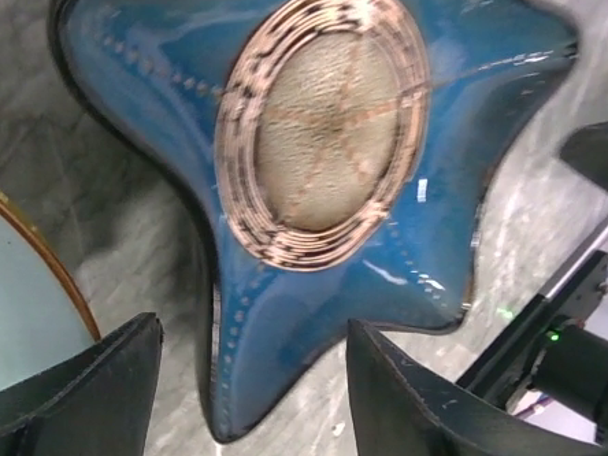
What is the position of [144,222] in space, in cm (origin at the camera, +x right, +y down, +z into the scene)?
(-5.2, -0.2, 17.4)

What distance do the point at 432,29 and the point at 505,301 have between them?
0.793 feet

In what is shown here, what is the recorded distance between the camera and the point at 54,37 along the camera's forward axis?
104mm

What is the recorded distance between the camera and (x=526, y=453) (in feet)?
0.197

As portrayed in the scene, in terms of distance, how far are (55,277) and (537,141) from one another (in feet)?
0.974

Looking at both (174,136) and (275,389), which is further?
(275,389)

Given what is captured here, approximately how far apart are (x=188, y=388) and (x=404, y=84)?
0.150 m

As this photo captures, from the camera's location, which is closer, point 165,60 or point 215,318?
point 165,60

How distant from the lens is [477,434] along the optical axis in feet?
0.232

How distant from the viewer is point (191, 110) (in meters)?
0.153

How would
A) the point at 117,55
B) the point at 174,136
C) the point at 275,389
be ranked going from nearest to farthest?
the point at 117,55
the point at 174,136
the point at 275,389

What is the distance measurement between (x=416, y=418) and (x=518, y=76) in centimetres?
19.3

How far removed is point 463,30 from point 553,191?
196 mm

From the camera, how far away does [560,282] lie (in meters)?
0.450

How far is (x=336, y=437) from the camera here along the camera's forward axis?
0.996ft

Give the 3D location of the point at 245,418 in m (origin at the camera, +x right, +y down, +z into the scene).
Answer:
(-0.020, 0.066, 0.180)

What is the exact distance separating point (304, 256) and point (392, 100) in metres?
0.071

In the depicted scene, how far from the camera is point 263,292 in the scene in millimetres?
197

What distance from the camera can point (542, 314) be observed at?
43.9 cm

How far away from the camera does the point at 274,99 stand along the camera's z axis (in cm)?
18.0

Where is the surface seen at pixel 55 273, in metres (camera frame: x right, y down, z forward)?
(-0.058, 0.011, 0.122)

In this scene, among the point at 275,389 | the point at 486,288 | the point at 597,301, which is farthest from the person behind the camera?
the point at 597,301

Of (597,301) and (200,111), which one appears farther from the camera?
(597,301)
